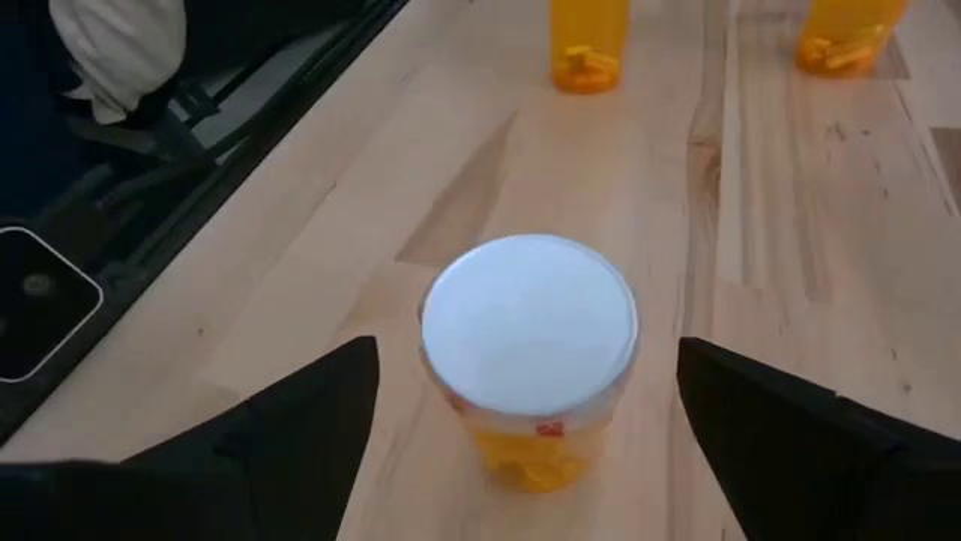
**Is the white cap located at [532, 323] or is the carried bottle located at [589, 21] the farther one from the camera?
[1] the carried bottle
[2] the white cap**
1

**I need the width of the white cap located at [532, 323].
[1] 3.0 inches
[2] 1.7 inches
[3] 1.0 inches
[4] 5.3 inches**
2

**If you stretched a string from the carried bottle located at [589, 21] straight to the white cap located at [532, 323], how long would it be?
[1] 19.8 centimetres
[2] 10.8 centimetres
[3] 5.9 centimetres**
1

